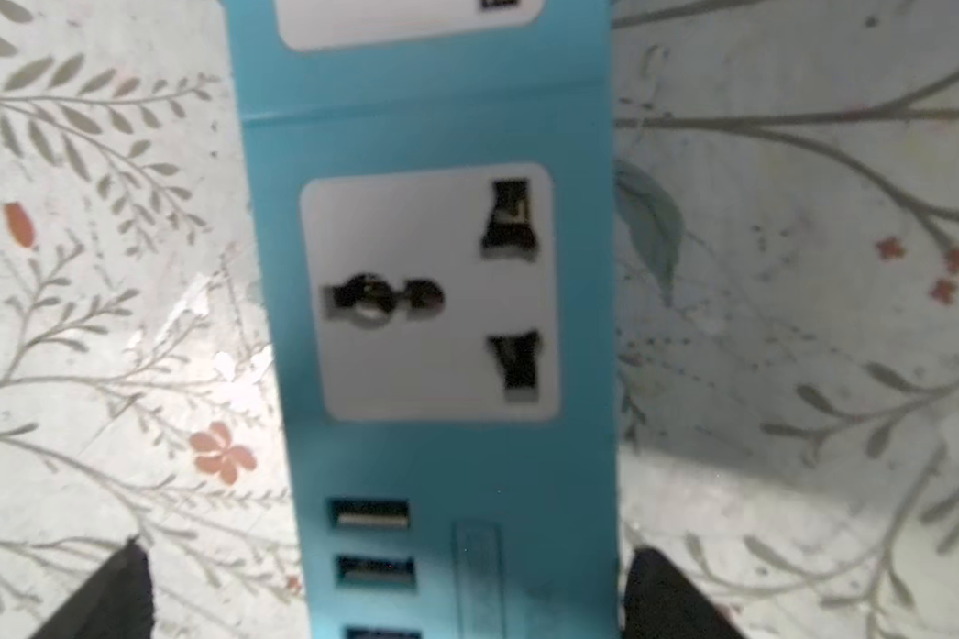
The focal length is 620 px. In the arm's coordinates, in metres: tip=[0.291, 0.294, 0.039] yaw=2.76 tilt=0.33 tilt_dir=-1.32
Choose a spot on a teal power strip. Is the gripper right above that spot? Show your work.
Teal power strip: pixel (426, 282)
Going straight down, the gripper lands at: (384, 572)
Gap right in the picture ≈ 0.006 m
Gap up in the picture ≈ 0.044 m
Picture right, in the arm's axes = (cos(yaw), sin(yaw)) = (cos(2.76), sin(2.76)) = (-0.928, 0.372)
Picture up, in the arm's axes = (-sin(yaw), cos(yaw)) = (-0.372, -0.928)
Move = gap right · picture right + gap up · picture up = 0.006 · (-0.928, 0.372) + 0.044 · (-0.372, -0.928) = (-0.022, -0.039) m
Target = tip + move = (0.291, 0.294) + (-0.022, -0.039) = (0.269, 0.255) m
Length of the move = √((-0.022)² + (-0.039)²) = 0.045 m
Lined up (within 0.02 m)? 0.045 ≥ 0.02, so no
